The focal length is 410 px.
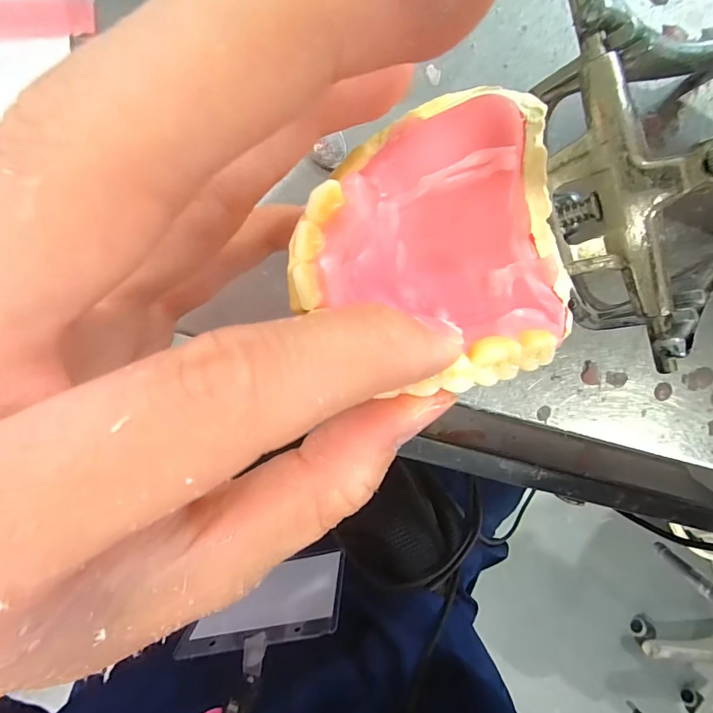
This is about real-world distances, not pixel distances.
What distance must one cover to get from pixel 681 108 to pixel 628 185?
0.197ft

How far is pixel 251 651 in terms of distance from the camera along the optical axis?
23.7cm

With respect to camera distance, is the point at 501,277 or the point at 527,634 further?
the point at 527,634

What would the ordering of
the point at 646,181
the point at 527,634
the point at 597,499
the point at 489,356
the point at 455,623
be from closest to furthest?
1. the point at 489,356
2. the point at 646,181
3. the point at 597,499
4. the point at 455,623
5. the point at 527,634

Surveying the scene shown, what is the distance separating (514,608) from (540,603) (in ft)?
0.261

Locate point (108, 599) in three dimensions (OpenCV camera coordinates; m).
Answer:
(-0.041, 0.040, 0.068)

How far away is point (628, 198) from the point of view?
10.2cm

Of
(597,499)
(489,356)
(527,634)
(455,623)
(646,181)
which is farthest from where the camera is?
(527,634)

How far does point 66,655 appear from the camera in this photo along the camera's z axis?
0.210ft

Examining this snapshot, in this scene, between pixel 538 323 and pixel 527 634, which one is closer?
pixel 538 323

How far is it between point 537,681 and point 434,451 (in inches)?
55.08

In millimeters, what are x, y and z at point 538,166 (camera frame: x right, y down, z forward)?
(38, -40, 85)

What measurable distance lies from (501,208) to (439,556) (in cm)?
34.4

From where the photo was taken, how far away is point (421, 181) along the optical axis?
80 mm

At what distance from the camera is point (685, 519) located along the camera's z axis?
257mm

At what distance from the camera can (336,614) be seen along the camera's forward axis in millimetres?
253

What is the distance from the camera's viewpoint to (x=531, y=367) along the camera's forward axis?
0.081 metres

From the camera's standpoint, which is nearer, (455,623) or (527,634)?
(455,623)

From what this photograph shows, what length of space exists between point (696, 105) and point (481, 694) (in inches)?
14.41

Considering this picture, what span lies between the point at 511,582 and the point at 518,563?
0.187ft

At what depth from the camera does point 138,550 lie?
0.222 ft

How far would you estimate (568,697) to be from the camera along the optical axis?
1.227m

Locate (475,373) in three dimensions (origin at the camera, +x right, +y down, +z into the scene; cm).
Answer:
(2.2, 0.3, 7.6)
